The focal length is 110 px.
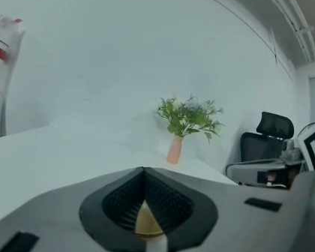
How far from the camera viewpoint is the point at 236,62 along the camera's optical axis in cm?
76.6

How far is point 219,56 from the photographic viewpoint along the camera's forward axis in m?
0.71

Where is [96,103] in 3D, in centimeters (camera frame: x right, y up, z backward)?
(-31.8, 11.1, -52.9)

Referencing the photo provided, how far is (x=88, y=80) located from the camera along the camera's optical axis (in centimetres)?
49.6

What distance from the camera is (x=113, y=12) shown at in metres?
0.46

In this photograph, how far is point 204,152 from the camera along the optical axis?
76.5cm

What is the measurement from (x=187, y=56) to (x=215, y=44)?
29.7cm

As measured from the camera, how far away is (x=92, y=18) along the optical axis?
0.43 meters

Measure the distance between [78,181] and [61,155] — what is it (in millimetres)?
139

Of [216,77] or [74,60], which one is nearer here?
[74,60]

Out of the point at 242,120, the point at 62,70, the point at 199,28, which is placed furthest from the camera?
the point at 242,120

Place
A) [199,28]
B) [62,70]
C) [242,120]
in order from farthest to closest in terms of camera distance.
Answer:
[242,120] → [199,28] → [62,70]

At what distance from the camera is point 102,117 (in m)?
0.55

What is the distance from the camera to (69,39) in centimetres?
41.8

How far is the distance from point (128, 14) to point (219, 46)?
27.64 inches

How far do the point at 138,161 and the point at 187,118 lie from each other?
0.27m

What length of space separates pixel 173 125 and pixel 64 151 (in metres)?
0.45

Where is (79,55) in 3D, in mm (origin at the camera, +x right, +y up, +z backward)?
(-426, 384, -456)

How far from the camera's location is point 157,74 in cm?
59.8

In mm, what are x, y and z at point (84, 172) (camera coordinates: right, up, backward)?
(-197, -135, -269)

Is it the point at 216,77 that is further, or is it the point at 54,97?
the point at 216,77

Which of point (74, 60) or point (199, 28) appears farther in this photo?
point (199, 28)

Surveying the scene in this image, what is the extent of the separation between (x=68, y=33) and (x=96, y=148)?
0.69 metres
